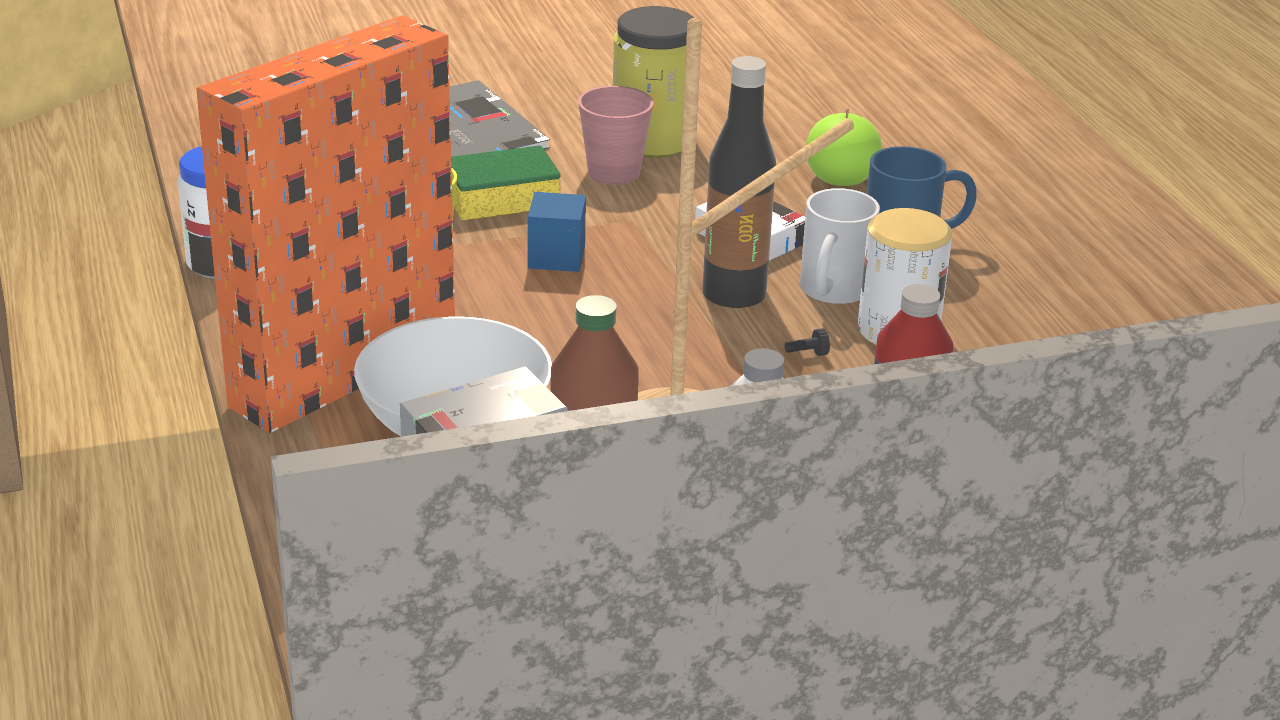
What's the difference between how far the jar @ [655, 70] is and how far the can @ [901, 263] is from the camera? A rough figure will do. Roughly 0.3 metres.
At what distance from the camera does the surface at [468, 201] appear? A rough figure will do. The depth is 1.9 metres.
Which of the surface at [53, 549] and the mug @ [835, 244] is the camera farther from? The surface at [53, 549] sits farther back.
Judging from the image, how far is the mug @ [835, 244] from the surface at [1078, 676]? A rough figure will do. They're about 0.5 metres apart.
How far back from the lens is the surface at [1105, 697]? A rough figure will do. Its depth is about 1.5 metres.
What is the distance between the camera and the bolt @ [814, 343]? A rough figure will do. Roughly 1.7 metres.
